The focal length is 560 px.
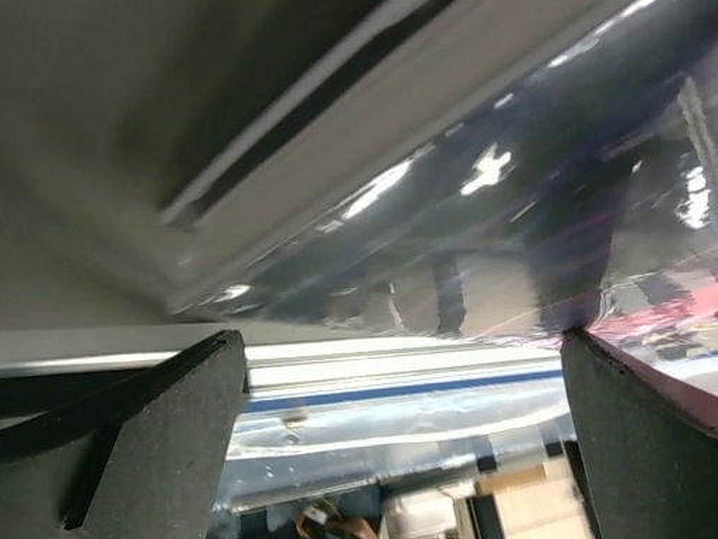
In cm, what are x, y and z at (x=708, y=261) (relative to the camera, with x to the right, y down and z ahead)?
(6.8, -0.2, 10.2)

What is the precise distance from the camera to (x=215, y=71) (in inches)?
2.43

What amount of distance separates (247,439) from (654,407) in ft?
0.566

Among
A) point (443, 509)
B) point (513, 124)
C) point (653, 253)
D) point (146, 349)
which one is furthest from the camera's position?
point (443, 509)

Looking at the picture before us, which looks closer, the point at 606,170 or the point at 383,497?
the point at 606,170

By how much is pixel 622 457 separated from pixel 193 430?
0.284ft

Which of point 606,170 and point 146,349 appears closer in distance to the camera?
point 606,170

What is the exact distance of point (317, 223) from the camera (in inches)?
3.17

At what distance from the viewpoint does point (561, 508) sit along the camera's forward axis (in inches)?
156.18

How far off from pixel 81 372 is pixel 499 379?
178mm

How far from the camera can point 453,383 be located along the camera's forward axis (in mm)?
247

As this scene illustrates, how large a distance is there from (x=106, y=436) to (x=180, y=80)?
0.177 ft

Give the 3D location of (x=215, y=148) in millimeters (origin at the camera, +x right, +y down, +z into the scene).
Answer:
(-18, -16, 73)

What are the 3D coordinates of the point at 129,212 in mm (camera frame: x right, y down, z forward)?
(-34, -9, 86)

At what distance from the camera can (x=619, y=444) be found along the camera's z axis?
4.11 inches

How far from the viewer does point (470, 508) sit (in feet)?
13.635

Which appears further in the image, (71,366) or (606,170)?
(71,366)

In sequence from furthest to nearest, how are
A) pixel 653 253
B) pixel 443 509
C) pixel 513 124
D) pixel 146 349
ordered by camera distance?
pixel 443 509
pixel 146 349
pixel 653 253
pixel 513 124

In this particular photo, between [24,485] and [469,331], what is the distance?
3.67 inches

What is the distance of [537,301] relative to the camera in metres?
0.115

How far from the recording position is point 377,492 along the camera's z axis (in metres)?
0.972

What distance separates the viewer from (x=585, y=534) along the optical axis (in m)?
3.855

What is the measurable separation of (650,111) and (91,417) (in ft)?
0.298
